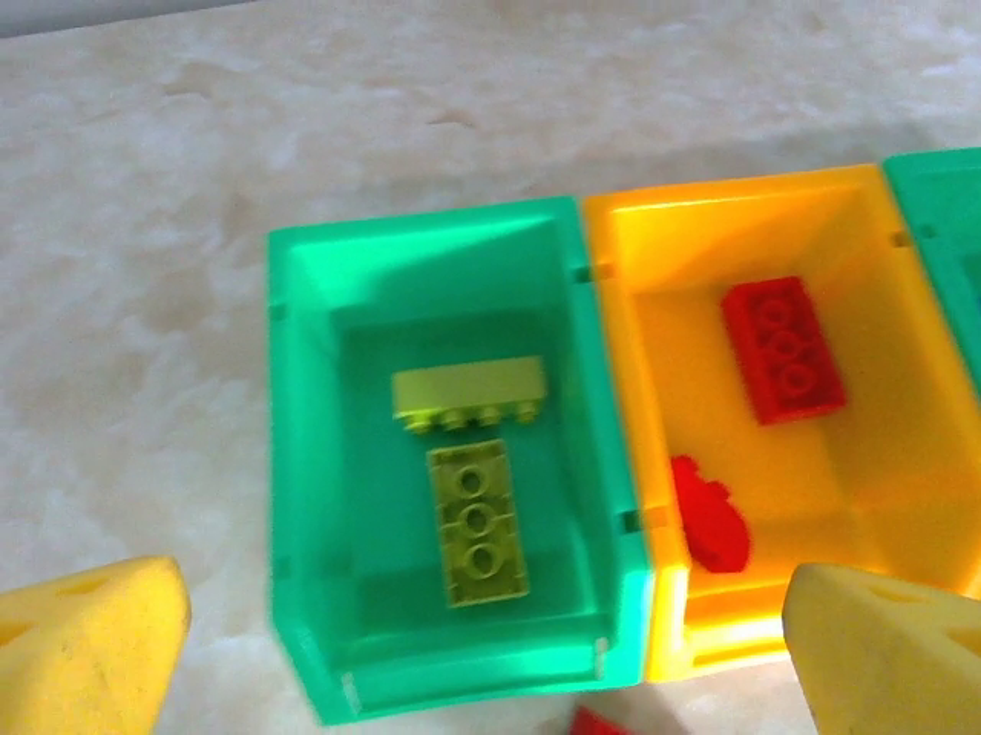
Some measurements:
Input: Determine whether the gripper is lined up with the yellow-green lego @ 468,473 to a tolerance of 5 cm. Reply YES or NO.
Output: NO
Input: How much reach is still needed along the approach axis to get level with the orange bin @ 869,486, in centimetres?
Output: About 13.6 cm along the axis.
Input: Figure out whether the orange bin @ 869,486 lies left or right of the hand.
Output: For the orange bin @ 869,486, it's right.
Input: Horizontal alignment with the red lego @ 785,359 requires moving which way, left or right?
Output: Confirmed: right.
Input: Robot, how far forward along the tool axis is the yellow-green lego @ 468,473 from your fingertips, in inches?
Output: The yellow-green lego @ 468,473 is 5.6 in ahead.
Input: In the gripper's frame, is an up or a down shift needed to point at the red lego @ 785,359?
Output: In the gripper frame, the vertical direction toward the red lego @ 785,359 is down.
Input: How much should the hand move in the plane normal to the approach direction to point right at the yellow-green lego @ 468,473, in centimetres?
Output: Move the gripper 0.7 cm left and 8.0 cm down.
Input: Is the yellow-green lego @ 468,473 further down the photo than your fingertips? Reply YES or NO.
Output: NO.
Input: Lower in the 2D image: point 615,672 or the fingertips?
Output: In the 2D image, point 615,672 appears lower than the fingertips.
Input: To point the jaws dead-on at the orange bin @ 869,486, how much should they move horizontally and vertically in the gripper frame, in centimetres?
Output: The sideways and vertical offset from the gripper's axis to the orange bin @ 869,486 is 16.1 cm right and 8.1 cm down.
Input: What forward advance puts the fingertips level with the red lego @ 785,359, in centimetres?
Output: That'd be 17.4 cm.
